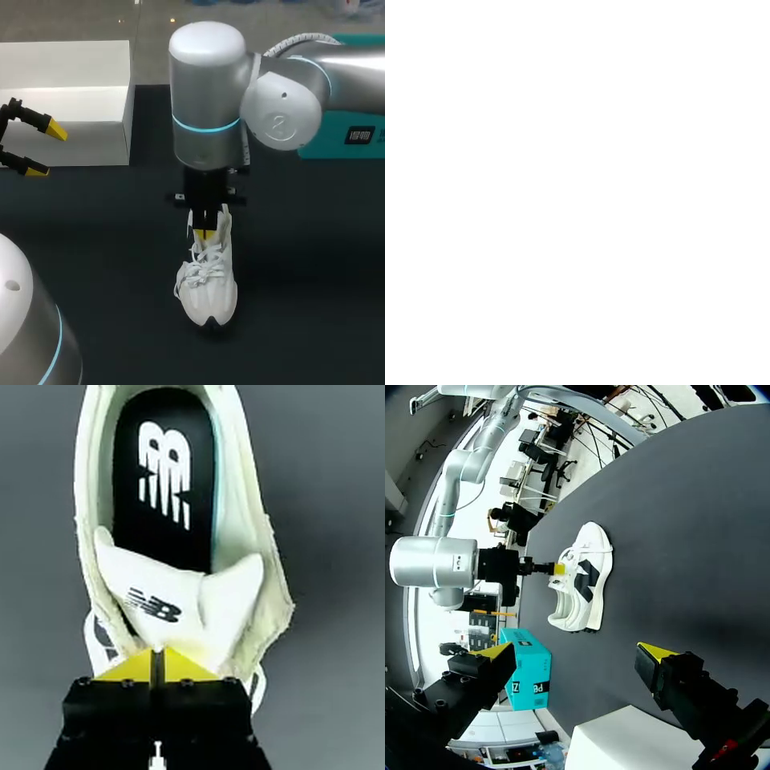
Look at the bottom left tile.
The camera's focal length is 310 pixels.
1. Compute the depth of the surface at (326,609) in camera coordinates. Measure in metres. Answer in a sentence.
The camera sees the surface at (326,609) at a depth of 0.233m.
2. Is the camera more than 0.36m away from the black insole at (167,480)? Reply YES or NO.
NO
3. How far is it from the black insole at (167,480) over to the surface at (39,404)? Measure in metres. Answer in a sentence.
The distance separating the black insole at (167,480) and the surface at (39,404) is roughly 0.116m.
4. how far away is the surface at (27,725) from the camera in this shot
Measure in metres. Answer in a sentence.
The camera sees the surface at (27,725) at a depth of 0.230m.
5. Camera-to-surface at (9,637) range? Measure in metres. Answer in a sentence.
The distance from the camera to the surface at (9,637) is 0.208m.
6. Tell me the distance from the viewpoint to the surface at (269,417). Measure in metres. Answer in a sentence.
The camera sees the surface at (269,417) at a depth of 0.192m.
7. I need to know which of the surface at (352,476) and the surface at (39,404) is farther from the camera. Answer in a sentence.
Between the surface at (352,476) and the surface at (39,404), the one lying at greater depth is the surface at (352,476).
